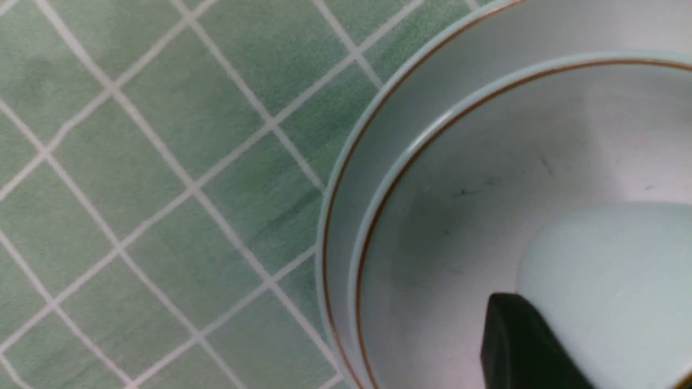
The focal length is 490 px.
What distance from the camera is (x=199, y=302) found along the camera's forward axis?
0.20 metres

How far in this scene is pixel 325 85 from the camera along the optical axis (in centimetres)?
17.6

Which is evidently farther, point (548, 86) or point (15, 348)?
point (15, 348)

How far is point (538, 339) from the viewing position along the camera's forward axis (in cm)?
9.1

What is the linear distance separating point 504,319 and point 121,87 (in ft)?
0.53

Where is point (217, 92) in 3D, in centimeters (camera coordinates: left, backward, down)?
(5.1, -18.2, -4.1)

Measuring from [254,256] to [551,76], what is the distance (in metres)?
0.12

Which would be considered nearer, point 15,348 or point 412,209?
point 412,209

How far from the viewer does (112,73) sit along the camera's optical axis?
186mm

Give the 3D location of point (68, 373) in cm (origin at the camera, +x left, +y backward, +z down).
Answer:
(12.5, -21.4, 7.4)

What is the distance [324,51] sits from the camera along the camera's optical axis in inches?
6.83

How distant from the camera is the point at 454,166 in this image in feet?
0.55

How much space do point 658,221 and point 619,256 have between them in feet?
0.06

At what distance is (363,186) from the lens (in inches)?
6.59

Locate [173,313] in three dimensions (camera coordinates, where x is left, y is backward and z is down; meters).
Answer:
(0.075, -0.202, 0.045)

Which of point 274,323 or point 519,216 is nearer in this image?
point 519,216

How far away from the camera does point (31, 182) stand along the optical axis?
0.20m

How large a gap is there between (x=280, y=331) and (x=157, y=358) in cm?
5.6

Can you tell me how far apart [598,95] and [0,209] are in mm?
230

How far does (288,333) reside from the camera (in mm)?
197

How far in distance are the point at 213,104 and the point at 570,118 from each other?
125 mm

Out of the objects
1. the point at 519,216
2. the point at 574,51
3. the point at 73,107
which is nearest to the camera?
the point at 574,51

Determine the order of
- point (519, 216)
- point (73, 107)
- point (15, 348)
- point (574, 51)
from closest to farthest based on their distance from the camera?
1. point (574, 51)
2. point (519, 216)
3. point (73, 107)
4. point (15, 348)
